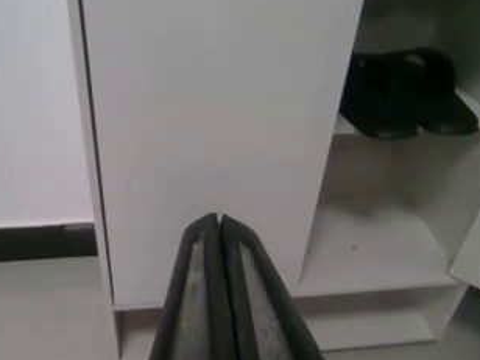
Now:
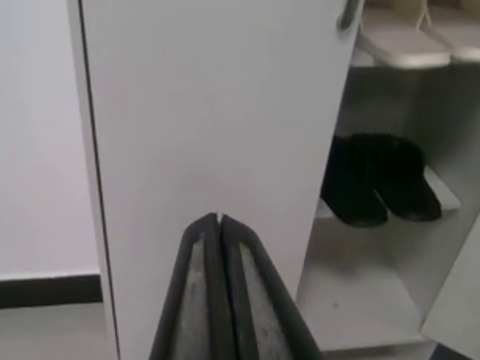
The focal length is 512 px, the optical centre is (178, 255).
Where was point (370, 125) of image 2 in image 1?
[392, 42]
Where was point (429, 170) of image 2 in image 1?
[460, 89]
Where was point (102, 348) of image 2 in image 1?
[96, 304]
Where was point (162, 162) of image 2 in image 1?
[162, 36]
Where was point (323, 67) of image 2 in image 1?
out of view
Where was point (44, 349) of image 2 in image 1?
[32, 303]
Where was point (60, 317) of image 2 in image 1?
[50, 270]
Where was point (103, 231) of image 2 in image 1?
[93, 125]
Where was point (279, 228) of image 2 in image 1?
[296, 131]
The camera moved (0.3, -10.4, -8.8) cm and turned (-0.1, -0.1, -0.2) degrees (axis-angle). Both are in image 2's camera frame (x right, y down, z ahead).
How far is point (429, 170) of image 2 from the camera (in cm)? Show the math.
In image 1: (460, 89)
Lens distortion: small
Without the rotation = (460, 89) rotated by (0.1, 0.1, 0.2) degrees = (462, 89)
Shift in y = 89 - 170 = -81 px
Pixels from centre = 89 - 255 = -166 px
Depth = (focal length * move down - pixels from centre * move ahead) / shift = (512 * (-10.4) - (-166) * (-8.8)) / (-81) = (-5324.8 - 1460.8) / (-81) = -6785.6 / (-81) = 83.8 cm
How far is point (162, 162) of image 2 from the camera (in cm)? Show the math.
In image 1: (162, 36)
Lens distortion: small
Without the rotation = (162, 36) rotated by (0.1, 0.1, 0.2) degrees = (164, 35)
Shift in y = 35 - 162 = -127 px
Pixels from centre = 35 - 255 = -220 px
Depth = (focal length * move down - pixels from centre * move ahead) / shift = (512 * (-10.4) - (-220) * (-8.8)) / (-127) = (-5324.8 - 1936) / (-127) = -7260.8 / (-127) = 57.2 cm
